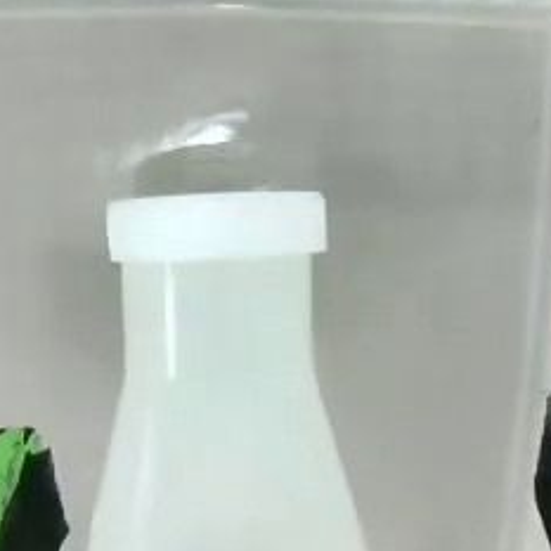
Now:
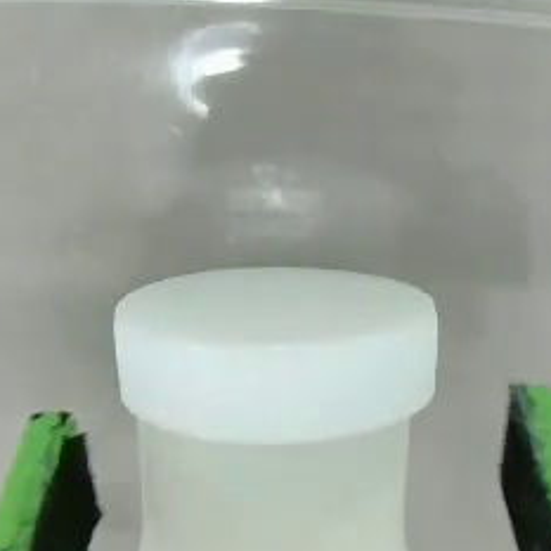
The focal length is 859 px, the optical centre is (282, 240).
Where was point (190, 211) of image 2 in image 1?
[162, 162]
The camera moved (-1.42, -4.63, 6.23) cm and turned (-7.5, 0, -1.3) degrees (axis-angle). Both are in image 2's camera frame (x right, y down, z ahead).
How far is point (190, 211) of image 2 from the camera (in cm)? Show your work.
In image 1: (162, 162)
Lens distortion: small
Corrected for the turn = (162, 162) rotated by (7.5, 0, 1.3) degrees = (163, 44)
Disparity in y = 44 - 211 = -167 px
Pixels from centre = 44 - 240 = -196 px
Depth = (focal length * move down - pixels from centre * move ahead) / disparity = (859 * (-4.63) - (-196) * 6.23) / (-167) = (-3977.17 - (-1221.08)) / (-167) = -2756.09 / (-167) = 16.5 cm
